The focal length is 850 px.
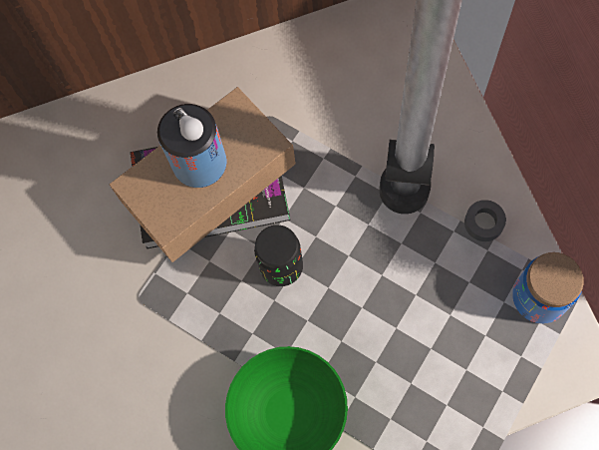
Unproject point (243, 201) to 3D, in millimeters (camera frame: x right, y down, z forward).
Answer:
(-79, -34, 1202)

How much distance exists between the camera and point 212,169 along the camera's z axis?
1115 mm

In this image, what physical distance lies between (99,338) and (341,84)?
0.520 meters

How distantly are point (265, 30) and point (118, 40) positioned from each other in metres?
0.238

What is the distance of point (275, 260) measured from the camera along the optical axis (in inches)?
43.69

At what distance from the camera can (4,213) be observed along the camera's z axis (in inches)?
49.71

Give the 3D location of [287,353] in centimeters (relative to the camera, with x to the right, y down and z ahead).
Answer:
(-1.6, 17.0, 112.7)

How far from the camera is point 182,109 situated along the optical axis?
1073 mm

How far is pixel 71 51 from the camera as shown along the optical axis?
4.016 feet

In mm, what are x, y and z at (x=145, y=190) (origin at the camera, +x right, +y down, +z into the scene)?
(-209, -47, 1158)

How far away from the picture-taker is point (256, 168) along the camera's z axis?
3.810 feet

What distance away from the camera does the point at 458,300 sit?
1183mm

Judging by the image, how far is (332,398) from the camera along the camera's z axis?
1124mm

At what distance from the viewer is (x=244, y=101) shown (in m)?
1.196
